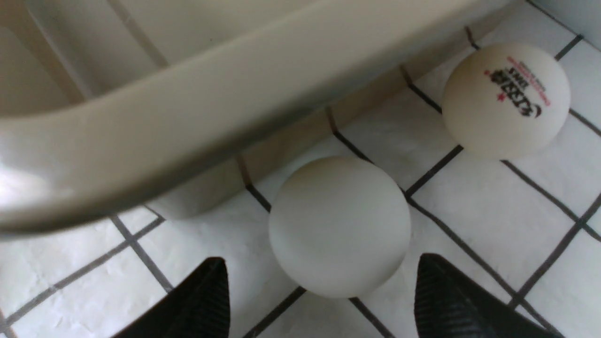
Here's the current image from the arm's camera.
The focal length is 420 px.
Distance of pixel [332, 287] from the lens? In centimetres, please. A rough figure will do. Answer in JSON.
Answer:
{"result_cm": 11}
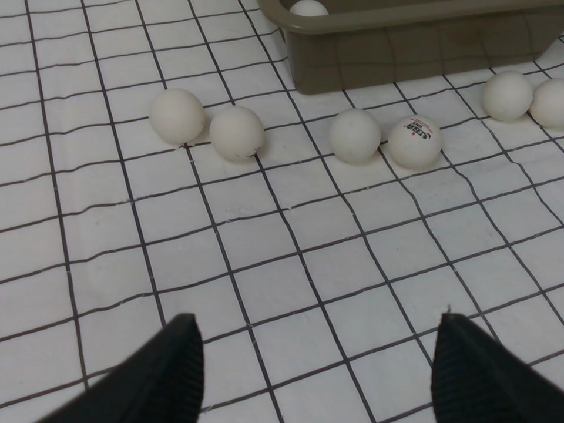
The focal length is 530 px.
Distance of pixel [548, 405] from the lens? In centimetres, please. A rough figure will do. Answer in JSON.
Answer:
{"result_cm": 8}
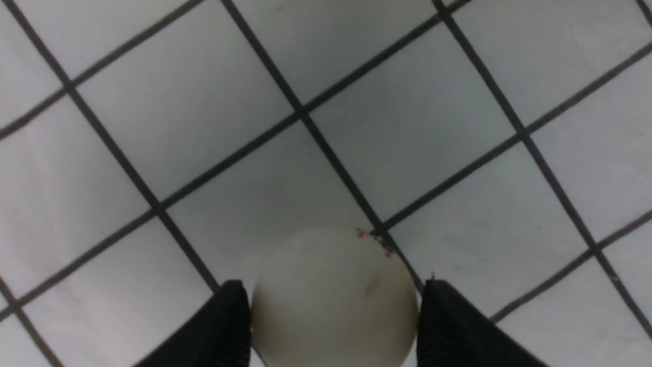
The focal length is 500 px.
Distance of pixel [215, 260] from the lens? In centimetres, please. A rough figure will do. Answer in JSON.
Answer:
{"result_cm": 14}
